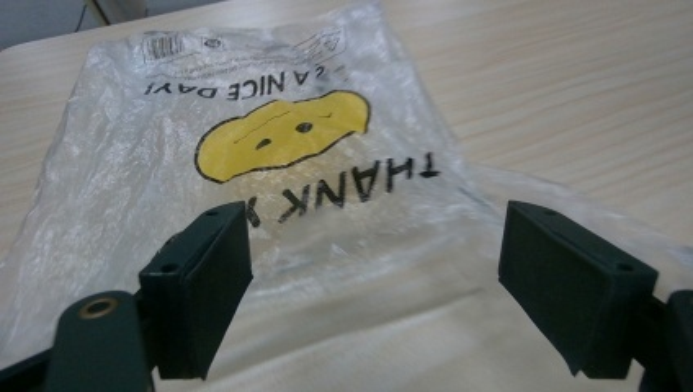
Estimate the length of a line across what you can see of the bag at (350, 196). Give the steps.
Actual span ≈ 28.3 cm
Opposite edges: (36, 196), (576, 196)
Span in pixels = 576 − 36 = 540 px
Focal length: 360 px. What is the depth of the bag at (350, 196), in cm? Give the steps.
Distance from the camera = focal length × actual span ÷ span in pixels = 360 × 28.3 ÷ 540 = 18.9 cm
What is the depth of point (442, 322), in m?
0.142
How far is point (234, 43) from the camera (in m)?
0.277
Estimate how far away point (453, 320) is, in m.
0.143
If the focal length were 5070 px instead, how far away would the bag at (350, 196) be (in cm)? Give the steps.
Distance from the camera = focal length × actual span ÷ span in pixels = 5070 × 28.3 ÷ 540 = 265.7 cm
